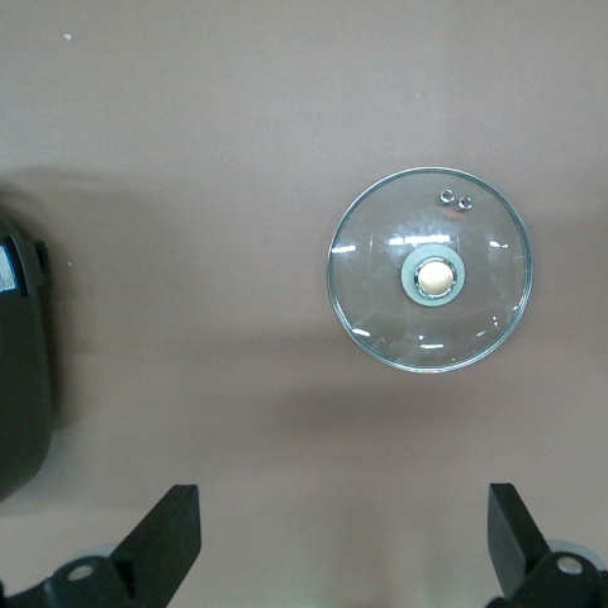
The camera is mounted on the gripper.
- Grasp planning: width of the lid in cm? Say it as you would aloud.
- Twenty-four centimetres.
- Depth of the lid from the viewer in cm? Say it as you would aloud.
- Fifty-four centimetres.
